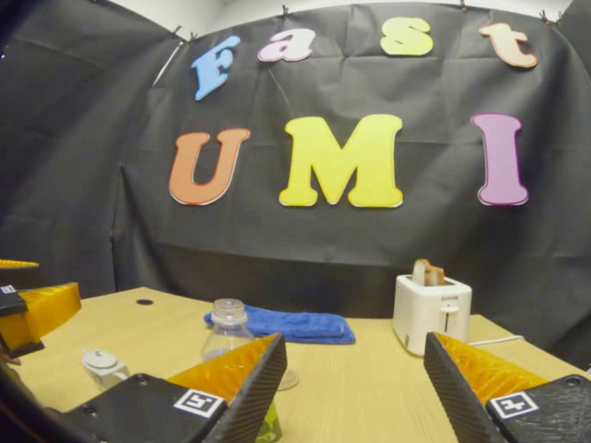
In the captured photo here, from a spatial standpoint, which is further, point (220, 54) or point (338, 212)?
point (220, 54)

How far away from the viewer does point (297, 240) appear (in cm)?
83.0

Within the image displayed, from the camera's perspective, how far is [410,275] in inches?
25.75

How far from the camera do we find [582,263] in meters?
0.52

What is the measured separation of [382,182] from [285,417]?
2.270 feet

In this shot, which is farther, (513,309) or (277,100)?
(277,100)

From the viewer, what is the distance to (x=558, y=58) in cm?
53.7

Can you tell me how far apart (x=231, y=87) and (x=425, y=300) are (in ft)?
3.41

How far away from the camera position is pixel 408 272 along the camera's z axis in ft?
2.38

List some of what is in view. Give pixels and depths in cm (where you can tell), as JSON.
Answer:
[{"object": "bottle", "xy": [228, 328], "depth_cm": 22.1}, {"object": "teapot", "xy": [103, 366]}]

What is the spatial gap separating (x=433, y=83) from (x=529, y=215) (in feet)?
1.84

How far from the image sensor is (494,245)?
0.65 meters

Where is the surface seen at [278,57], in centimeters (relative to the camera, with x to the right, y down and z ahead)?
(-10.3, -71.0, 93.3)

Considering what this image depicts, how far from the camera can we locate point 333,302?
0.79m

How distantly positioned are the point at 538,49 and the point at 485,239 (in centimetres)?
88.7

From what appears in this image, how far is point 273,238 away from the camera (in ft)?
2.79

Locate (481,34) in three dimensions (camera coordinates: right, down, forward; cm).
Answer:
(63.2, -83.3, 67.9)
